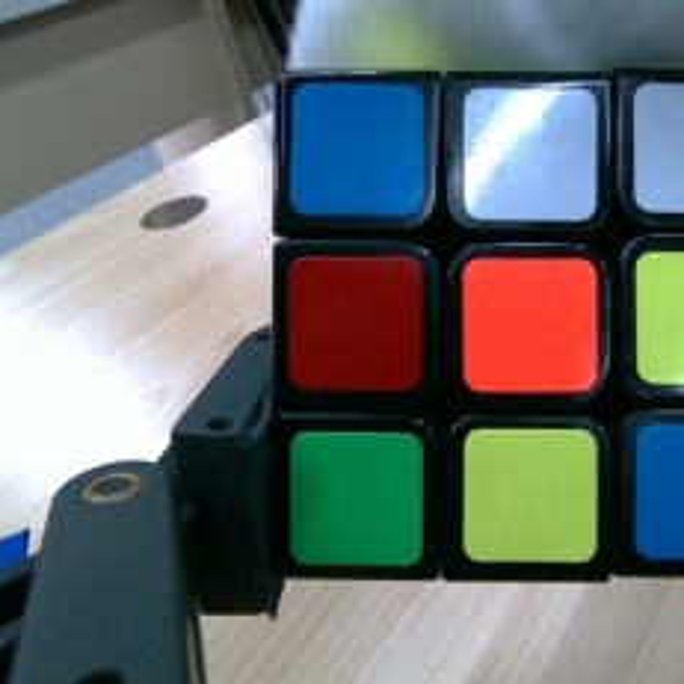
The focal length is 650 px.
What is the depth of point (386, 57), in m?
0.091
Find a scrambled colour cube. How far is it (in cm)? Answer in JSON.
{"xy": [528, 321], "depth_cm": 8.0}
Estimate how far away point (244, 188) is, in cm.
47.7
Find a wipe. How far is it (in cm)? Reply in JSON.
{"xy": [620, 31], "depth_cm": 7.9}
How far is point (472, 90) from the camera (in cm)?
7.9
